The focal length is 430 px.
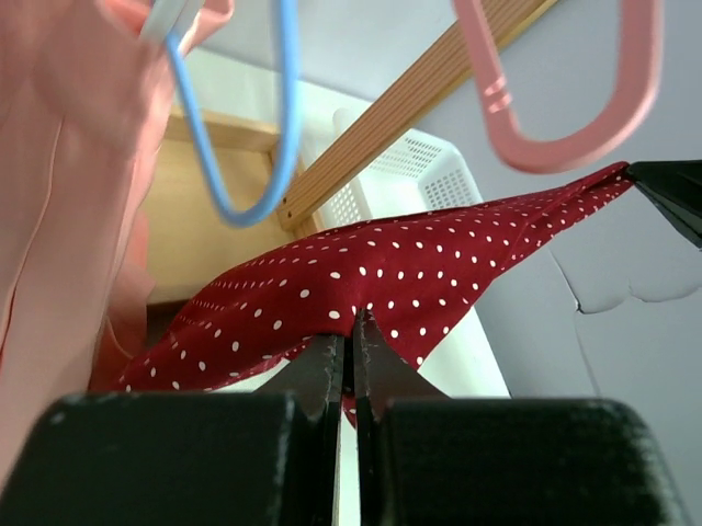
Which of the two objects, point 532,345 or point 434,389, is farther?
point 532,345

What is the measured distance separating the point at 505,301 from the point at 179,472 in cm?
91.4

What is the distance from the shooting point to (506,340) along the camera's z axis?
0.89 m

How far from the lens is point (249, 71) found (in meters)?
0.68

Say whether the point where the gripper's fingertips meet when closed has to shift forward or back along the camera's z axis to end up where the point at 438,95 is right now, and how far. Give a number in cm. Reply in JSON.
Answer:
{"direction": "forward", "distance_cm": 26.4}

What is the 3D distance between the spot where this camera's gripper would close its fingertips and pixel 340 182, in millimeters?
384

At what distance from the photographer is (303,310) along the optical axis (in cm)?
12.7

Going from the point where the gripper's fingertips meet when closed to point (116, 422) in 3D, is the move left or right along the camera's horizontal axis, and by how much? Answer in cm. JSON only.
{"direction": "left", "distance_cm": 1.7}

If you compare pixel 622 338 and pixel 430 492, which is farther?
pixel 622 338

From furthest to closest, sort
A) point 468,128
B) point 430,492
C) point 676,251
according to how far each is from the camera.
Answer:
1. point 468,128
2. point 676,251
3. point 430,492

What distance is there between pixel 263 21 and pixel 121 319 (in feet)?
1.63

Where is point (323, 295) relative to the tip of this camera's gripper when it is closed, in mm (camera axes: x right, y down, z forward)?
(-8, -9, -20)

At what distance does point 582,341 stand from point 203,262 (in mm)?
679

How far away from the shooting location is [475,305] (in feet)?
3.05

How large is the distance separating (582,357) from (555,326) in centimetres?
7.3

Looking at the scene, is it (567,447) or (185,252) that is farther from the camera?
(185,252)

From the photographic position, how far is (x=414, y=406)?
34 millimetres

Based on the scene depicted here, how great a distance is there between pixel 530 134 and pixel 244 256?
2.016 feet

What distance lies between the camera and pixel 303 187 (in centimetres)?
55.6

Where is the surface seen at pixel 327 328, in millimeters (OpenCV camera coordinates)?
(-8, 17, 121)

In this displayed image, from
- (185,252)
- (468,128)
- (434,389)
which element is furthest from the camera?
(468,128)

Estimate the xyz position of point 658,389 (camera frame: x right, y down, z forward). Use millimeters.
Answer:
(507, 206, 708)

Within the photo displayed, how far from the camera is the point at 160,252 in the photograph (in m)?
0.46

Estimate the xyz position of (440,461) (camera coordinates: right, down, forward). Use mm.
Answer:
(6, 14, 31)

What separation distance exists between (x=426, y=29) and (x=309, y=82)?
0.23 metres

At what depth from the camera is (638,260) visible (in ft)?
2.35

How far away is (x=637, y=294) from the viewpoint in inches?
28.38
